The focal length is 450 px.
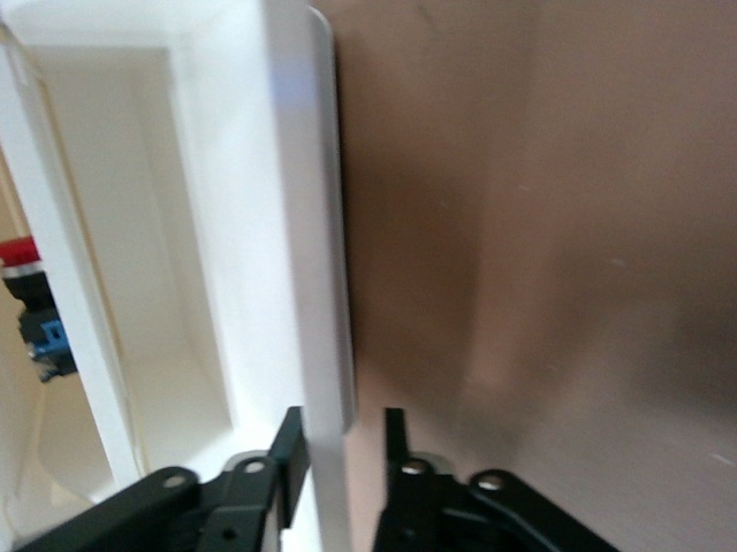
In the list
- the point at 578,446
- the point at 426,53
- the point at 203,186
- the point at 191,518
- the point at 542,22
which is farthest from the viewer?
the point at 203,186

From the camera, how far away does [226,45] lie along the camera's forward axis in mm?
169

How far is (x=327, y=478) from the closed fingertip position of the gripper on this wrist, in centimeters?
2.2

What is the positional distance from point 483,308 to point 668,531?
0.096 m

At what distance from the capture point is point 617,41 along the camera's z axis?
0.396 feet

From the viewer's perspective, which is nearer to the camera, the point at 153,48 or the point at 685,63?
the point at 685,63

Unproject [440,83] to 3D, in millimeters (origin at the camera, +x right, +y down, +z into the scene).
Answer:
(28, -82, 185)

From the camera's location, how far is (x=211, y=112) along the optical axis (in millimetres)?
203

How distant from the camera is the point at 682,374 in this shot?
0.124 metres

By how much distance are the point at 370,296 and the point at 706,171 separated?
0.193 meters

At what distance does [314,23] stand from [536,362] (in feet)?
0.657

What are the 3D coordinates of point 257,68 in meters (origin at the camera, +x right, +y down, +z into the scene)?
(-0.039, -0.072, 0.150)

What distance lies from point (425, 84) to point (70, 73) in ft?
0.770

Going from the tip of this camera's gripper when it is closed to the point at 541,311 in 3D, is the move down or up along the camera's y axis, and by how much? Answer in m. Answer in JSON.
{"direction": "up", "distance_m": 0.051}

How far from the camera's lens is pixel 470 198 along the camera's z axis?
0.183 meters

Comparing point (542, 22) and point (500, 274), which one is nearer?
point (542, 22)

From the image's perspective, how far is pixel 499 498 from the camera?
10.4 cm

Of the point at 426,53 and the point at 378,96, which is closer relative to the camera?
the point at 426,53

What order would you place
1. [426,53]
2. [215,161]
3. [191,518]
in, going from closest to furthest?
[191,518]
[426,53]
[215,161]

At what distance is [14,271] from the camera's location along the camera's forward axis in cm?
22.9

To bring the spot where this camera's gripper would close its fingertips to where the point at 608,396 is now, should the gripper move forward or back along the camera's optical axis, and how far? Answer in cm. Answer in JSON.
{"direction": "back", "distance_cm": 1.9}

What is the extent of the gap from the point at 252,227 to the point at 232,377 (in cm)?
16.1

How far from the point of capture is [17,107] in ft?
0.621

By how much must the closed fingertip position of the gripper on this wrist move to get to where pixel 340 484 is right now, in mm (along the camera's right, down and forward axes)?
(-3, 22, 19)

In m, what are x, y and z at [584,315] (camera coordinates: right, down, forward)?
(0.070, 0.012, 0.147)

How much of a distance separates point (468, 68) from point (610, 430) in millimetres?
140

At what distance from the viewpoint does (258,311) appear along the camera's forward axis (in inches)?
8.30
